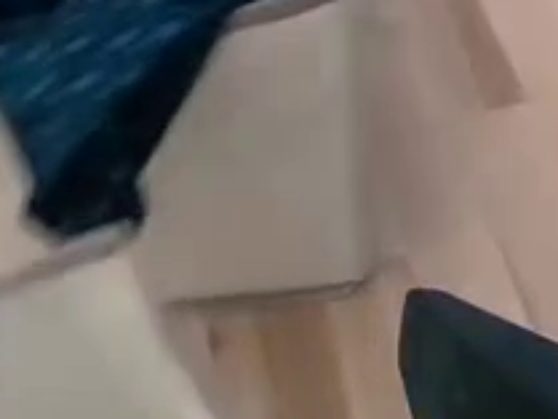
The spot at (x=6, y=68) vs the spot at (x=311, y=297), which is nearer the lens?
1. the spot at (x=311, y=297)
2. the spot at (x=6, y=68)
2.
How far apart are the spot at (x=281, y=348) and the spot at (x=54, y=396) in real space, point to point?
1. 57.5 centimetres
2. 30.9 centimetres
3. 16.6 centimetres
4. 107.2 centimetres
3.
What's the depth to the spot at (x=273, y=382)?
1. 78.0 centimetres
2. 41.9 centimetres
2.
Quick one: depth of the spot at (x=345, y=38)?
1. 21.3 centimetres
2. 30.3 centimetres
2.
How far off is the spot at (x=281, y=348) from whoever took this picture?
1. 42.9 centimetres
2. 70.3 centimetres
1.
